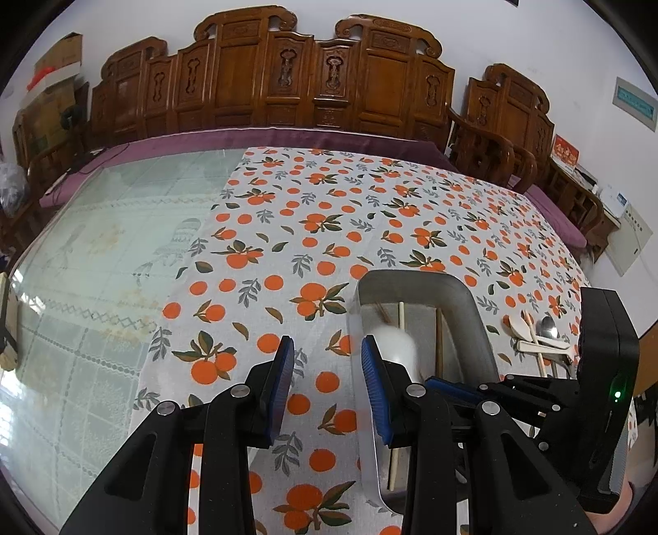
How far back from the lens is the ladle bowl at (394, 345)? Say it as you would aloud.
Twenty-two centimetres
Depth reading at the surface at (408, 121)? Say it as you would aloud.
One hundred one centimetres
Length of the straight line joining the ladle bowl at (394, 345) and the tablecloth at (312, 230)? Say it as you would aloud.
Twenty centimetres
